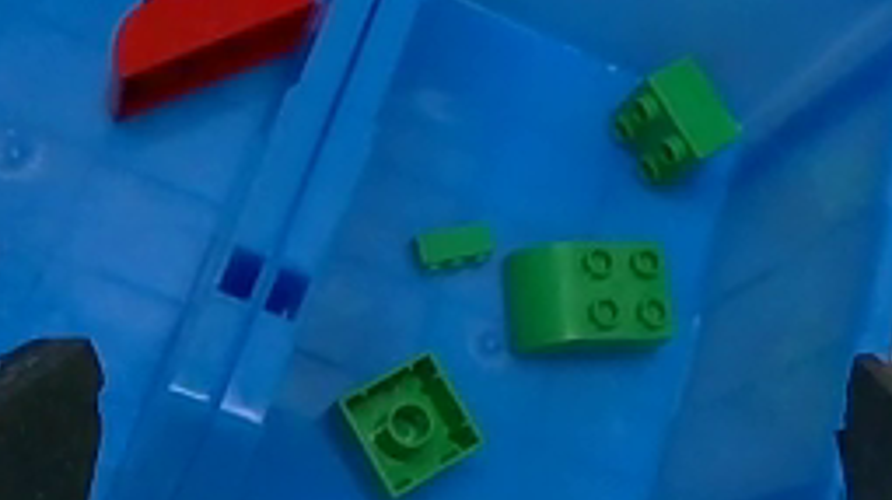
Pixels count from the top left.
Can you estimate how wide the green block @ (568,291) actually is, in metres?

0.032

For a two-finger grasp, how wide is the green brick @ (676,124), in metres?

0.034

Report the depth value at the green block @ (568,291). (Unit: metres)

0.417

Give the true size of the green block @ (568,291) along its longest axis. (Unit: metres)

0.051

